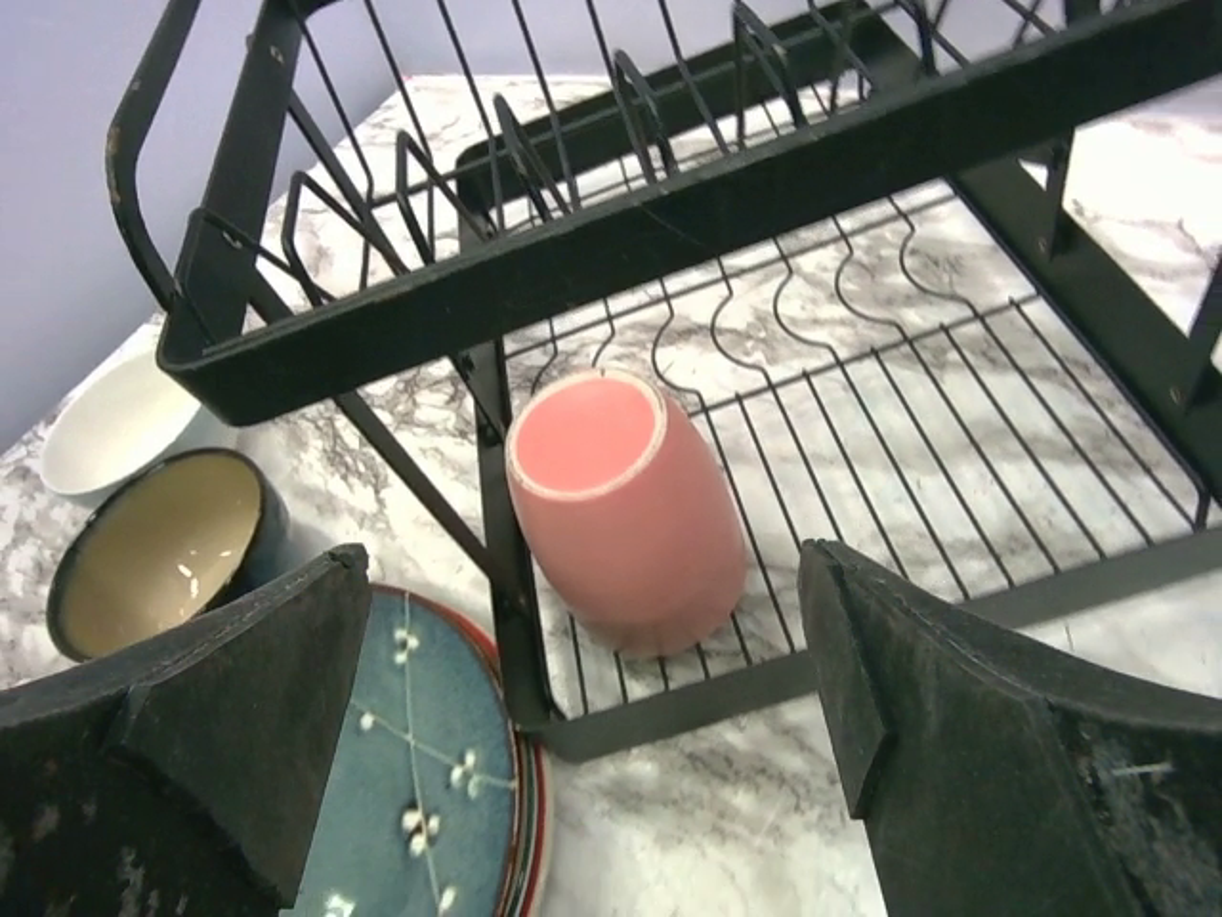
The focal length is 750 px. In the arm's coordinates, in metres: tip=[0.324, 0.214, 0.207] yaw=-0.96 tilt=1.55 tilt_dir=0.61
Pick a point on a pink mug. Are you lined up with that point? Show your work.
Pink mug: pixel (625, 511)
Spot straight below the gripper: (735, 810)
Gap right in the picture ≈ -0.010 m
Gap up in the picture ≈ 0.062 m
Picture right, in the arm's axes = (cos(yaw), sin(yaw)) = (cos(-0.96), sin(-0.96)) = (0.574, -0.819)
Picture up, in the arm's axes = (-sin(yaw), cos(yaw)) = (0.819, 0.574)
Move = gap right × picture right + gap up × picture up = -0.010 × (0.574, -0.819) + 0.062 × (0.819, 0.574) = (0.045, 0.044) m
Target = tip + move = (0.324, 0.214) + (0.045, 0.044) = (0.369, 0.258) m
Distance to move = √(0.045² + 0.044²) = 0.063 m
Lined up (within 0.02 m)? 0.063 ≥ 0.02, so no
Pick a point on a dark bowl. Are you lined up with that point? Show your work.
Dark bowl: pixel (193, 533)
Spot straight below the gripper: (735, 810)
Gap right in the picture ≈ -0.284 m
Gap up in the picture ≈ 0.158 m
Picture right, in the arm's axes = (cos(yaw), sin(yaw)) = (cos(-0.96), sin(-0.96)) = (0.574, -0.819)
Picture up, in the arm's axes = (-sin(yaw), cos(yaw)) = (0.819, 0.574)
Move = gap right × picture right + gap up × picture up = -0.284 × (0.574, -0.819) + 0.158 × (0.819, 0.574) = (-0.034, 0.323) m
Target = tip + move = (0.324, 0.214) + (-0.034, 0.323) = (0.290, 0.537) m
Distance to move = √((-0.034)² + 0.323²) = 0.325 m
Lined up (within 0.02 m)? 0.325 ≥ 0.02, so no
